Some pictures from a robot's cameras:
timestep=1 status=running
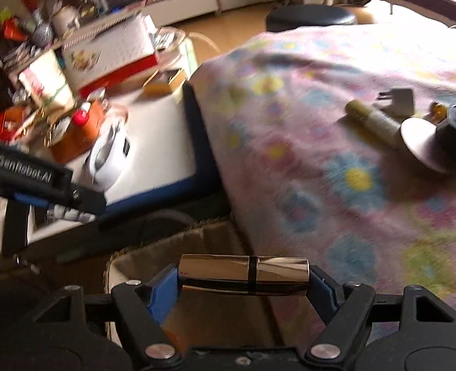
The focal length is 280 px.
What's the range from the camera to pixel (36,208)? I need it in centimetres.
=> about 49.3 cm
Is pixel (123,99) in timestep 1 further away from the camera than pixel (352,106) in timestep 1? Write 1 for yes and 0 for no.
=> 1
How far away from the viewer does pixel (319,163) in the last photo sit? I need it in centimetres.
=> about 28.1 cm
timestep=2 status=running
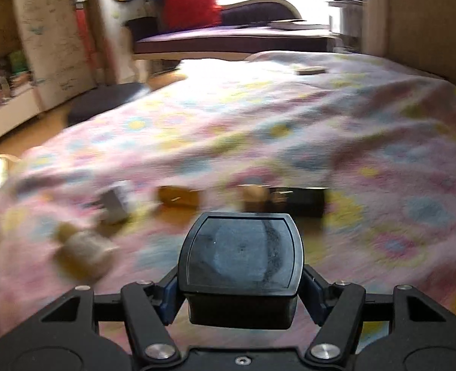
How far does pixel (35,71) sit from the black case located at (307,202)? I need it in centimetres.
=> about 267.2 cm
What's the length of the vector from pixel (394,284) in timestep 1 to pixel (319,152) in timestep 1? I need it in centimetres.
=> about 15.8 cm
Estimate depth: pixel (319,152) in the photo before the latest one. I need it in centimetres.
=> about 28.9 cm
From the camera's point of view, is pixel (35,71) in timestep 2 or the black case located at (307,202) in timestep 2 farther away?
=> pixel (35,71) in timestep 2
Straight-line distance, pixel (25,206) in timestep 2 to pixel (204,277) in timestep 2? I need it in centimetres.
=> about 37.6 cm
